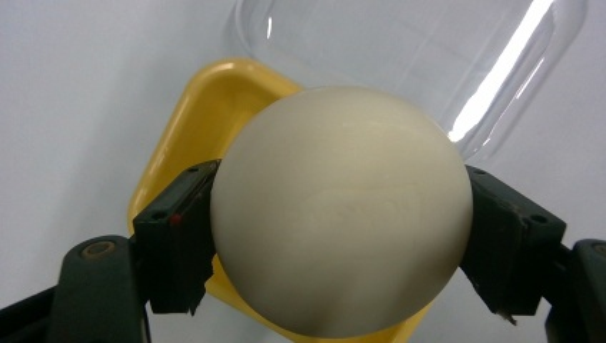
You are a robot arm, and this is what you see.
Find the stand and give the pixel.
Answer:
not in the image
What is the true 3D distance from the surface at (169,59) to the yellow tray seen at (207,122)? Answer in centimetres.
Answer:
4.6cm
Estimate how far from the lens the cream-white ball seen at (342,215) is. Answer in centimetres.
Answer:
7.0cm
